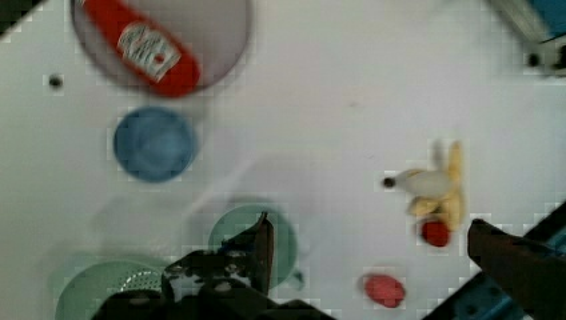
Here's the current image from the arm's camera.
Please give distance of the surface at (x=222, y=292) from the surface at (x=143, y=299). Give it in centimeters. 1.8
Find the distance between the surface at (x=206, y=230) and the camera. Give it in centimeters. 54.5
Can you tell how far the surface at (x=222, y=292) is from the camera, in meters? 0.099
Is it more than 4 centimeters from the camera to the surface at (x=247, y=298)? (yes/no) Yes.
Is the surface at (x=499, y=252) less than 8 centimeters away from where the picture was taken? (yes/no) No.
